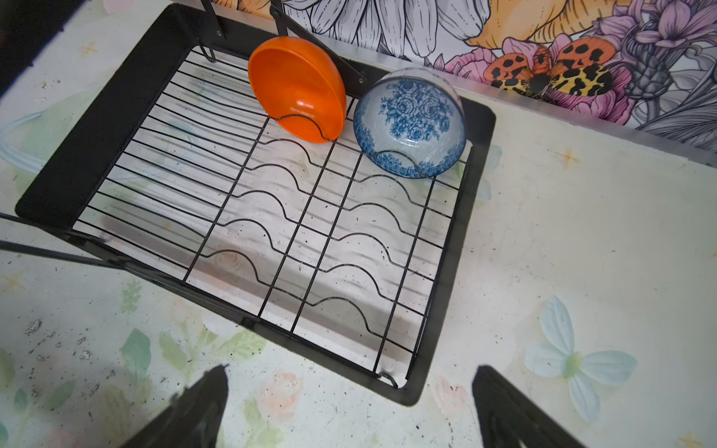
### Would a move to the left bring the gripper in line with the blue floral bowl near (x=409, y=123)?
No

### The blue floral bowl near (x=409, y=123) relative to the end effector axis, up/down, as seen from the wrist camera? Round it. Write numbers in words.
Seven centimetres up

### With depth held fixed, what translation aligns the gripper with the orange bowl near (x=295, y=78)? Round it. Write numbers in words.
Six centimetres to the left; eleven centimetres up

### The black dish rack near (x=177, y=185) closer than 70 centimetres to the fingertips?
Yes

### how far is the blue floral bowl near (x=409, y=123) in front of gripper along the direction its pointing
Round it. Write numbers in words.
Twenty-six centimetres

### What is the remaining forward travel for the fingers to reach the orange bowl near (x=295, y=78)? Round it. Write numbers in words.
Twenty-six centimetres

